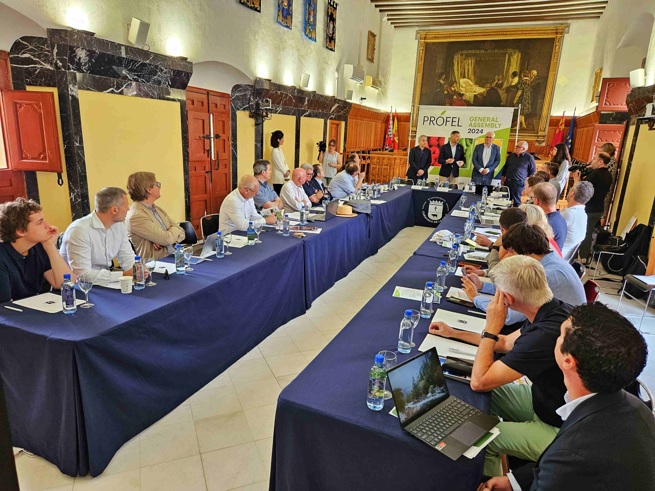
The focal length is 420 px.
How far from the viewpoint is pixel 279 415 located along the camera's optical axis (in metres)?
1.62

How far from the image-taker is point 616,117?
339 inches

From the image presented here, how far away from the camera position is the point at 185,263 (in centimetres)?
298

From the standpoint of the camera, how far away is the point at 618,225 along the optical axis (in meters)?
6.77

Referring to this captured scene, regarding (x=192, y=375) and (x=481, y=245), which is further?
(x=481, y=245)

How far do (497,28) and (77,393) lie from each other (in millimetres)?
14671

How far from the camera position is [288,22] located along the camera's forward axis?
7957 millimetres

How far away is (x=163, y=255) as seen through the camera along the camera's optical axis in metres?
3.65

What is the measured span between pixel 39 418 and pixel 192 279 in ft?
3.57

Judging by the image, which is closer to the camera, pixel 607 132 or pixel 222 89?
pixel 222 89

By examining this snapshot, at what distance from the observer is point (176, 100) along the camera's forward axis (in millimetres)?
5648

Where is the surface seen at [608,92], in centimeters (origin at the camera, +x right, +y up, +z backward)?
(593, 323, -879)

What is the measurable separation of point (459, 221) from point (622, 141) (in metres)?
4.32

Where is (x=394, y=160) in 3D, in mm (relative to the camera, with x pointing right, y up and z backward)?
(1898, 2408, -11805)

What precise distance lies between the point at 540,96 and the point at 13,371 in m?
14.7

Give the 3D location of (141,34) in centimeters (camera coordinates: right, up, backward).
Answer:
(-209, 236, -467)

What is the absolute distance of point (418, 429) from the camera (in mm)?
1472

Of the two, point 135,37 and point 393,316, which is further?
point 135,37

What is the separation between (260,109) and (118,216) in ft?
17.1

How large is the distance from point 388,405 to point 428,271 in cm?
166

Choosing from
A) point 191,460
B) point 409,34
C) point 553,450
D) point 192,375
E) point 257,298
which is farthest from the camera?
point 409,34

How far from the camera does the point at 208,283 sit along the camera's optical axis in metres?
2.74

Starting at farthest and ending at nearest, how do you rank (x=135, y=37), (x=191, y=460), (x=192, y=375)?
1. (x=135, y=37)
2. (x=192, y=375)
3. (x=191, y=460)
